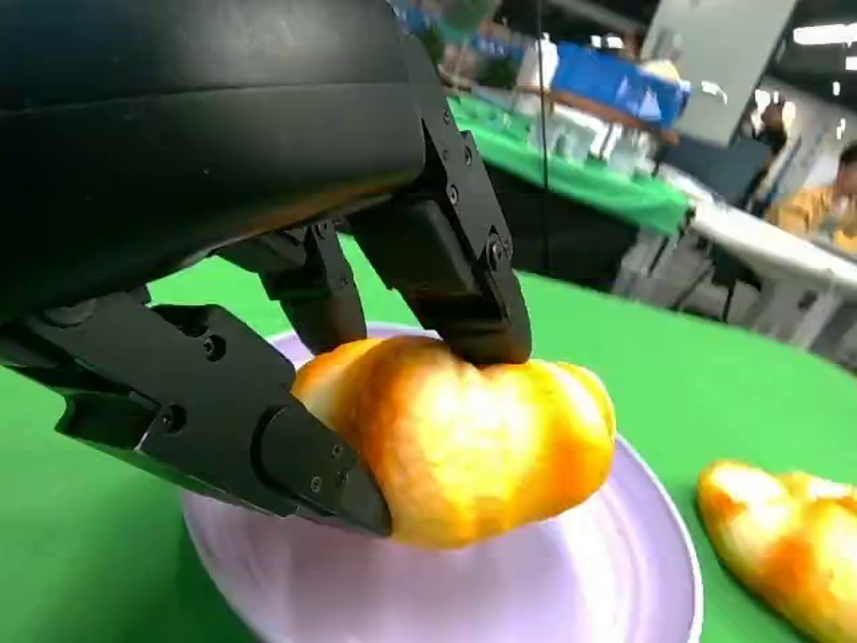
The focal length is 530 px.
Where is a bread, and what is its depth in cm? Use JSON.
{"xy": [469, 434], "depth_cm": 12.9}
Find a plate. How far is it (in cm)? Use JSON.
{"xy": [630, 578], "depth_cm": 19.9}
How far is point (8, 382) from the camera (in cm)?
20.1
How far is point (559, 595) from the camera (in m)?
0.18
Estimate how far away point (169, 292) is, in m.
0.29
